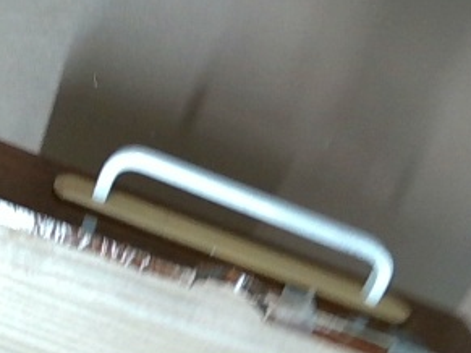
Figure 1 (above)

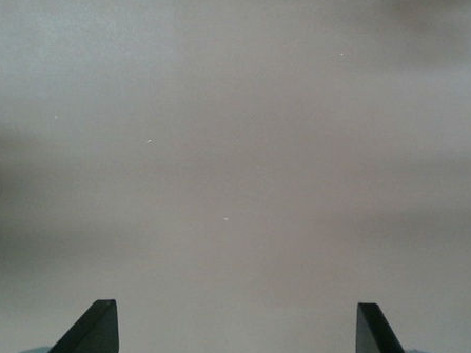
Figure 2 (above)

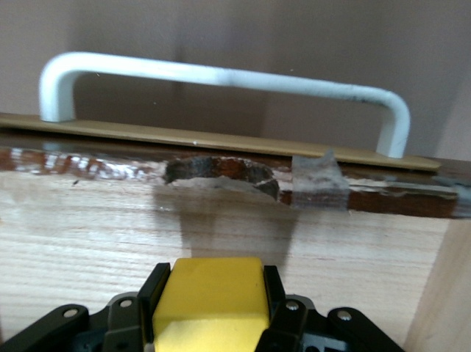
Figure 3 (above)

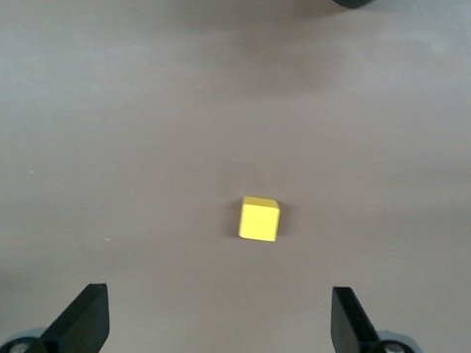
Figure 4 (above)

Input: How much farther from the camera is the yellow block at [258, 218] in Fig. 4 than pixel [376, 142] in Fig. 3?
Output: 0.257 meters
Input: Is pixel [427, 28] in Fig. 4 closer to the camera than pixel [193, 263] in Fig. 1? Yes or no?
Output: no
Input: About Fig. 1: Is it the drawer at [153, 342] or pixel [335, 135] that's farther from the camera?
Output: pixel [335, 135]
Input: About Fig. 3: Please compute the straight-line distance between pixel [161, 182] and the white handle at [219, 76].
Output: around 0.051 meters
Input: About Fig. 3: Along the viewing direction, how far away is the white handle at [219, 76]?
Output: around 0.118 meters
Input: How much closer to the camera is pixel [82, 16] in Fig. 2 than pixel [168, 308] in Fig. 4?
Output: 0.085 meters
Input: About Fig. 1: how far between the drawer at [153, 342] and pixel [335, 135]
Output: around 0.196 meters
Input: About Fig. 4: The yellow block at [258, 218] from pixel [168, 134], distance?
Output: around 0.182 meters
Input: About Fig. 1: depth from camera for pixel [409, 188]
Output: around 0.475 meters
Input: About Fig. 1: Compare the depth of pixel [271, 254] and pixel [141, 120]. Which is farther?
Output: pixel [141, 120]
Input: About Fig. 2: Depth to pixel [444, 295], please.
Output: around 0.582 meters
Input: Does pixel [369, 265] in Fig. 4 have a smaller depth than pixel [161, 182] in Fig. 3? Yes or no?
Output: no
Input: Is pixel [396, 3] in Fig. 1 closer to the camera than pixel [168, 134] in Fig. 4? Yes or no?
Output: yes
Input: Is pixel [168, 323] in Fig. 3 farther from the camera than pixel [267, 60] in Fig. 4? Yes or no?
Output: no
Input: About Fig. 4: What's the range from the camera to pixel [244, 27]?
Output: around 0.531 meters
